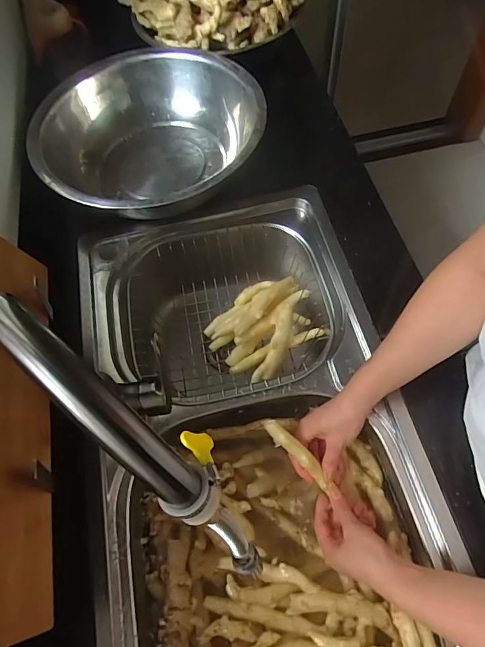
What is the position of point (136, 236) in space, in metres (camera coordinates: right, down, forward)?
(-0.176, -0.144, 0.694)

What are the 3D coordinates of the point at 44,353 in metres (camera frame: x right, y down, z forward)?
(-0.100, 0.015, 0.211)

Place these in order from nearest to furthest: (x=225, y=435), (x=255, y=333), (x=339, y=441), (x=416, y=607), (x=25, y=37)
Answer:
(x=416, y=607), (x=339, y=441), (x=225, y=435), (x=255, y=333), (x=25, y=37)

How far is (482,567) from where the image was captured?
17.58 inches

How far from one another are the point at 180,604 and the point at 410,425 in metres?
0.353

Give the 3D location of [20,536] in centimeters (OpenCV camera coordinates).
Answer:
(-19.8, 18.9, 37.3)

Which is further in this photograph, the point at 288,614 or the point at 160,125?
the point at 160,125

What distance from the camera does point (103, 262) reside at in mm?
686

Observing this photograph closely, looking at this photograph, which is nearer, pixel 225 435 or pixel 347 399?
pixel 347 399

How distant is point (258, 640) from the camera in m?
0.481

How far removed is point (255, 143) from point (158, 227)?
208 millimetres

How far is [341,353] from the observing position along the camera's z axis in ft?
1.917

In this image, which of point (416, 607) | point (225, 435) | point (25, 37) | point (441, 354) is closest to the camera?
point (416, 607)

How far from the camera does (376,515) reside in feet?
1.747

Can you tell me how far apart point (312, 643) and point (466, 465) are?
0.885ft

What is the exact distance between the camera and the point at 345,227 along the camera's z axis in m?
0.669

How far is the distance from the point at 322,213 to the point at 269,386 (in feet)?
0.977

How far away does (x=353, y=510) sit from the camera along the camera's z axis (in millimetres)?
527

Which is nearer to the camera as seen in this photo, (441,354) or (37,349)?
(37,349)

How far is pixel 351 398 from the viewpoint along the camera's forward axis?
1.629ft

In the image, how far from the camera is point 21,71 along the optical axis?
2.475 feet

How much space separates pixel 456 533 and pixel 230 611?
0.908 feet
